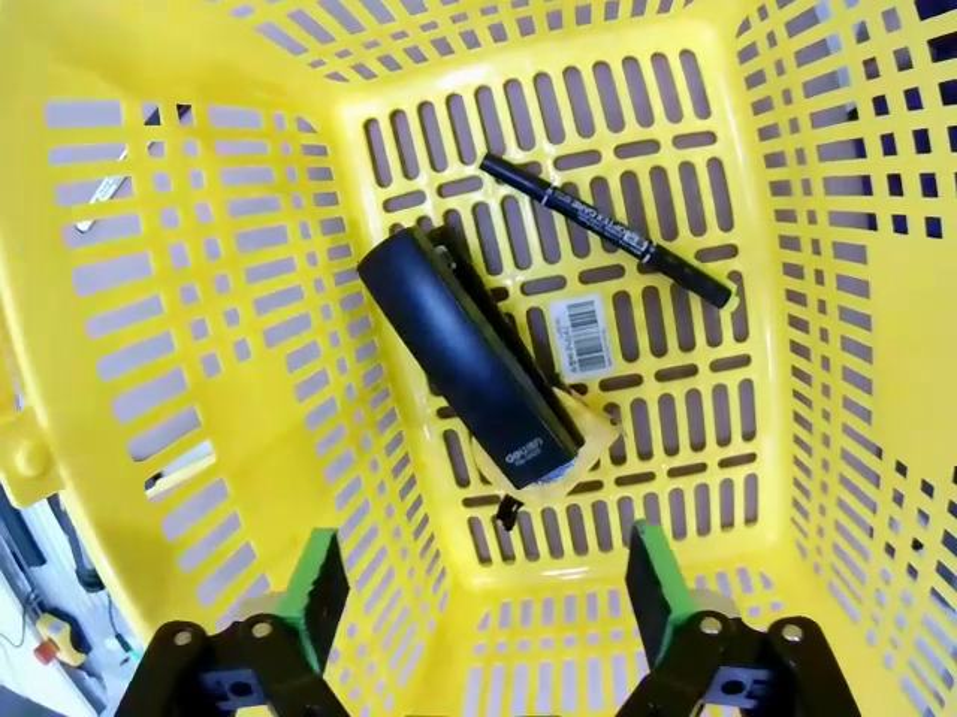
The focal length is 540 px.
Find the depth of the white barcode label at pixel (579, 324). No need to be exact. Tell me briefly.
About 10 inches.
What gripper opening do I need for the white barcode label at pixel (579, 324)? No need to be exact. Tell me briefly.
Around 1 inch across.
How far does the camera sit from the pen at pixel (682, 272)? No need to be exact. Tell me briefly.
Depth: 9 inches.
